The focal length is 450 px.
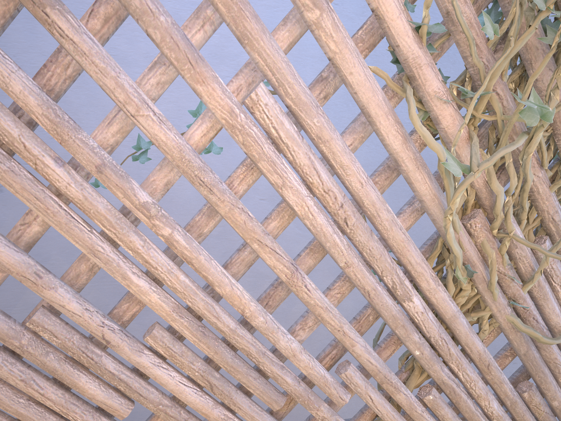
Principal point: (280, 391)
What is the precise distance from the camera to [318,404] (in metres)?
0.77

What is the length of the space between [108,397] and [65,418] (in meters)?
0.08

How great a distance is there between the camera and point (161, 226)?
1.89 feet

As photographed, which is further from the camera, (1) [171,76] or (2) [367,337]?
(2) [367,337]

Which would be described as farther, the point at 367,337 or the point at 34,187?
the point at 367,337

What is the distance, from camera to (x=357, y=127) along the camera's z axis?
66 cm

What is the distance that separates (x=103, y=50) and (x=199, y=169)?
0.15 meters

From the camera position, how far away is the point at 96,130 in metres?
0.57

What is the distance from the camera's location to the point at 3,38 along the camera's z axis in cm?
158

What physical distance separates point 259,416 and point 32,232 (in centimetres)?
41

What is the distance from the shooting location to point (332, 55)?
0.57 m

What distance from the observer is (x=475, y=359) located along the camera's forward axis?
84 centimetres

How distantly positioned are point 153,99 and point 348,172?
27 cm

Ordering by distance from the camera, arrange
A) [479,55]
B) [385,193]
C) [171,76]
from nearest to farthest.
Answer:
[171,76] < [479,55] < [385,193]

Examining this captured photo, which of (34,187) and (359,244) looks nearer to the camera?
(34,187)

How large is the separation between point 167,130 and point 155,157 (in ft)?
4.87

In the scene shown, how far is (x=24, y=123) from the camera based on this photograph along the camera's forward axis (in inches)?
21.3

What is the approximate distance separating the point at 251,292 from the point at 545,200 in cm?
151

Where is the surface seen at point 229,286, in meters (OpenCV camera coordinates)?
(-0.07, -0.15, 0.64)

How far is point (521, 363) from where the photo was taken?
2626 millimetres

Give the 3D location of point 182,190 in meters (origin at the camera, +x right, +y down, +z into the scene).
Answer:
(-0.41, -0.85, 1.89)

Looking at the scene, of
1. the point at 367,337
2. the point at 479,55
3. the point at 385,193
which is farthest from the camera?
the point at 367,337

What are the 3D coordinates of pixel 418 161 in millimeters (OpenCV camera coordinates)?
(199, -332, 649)
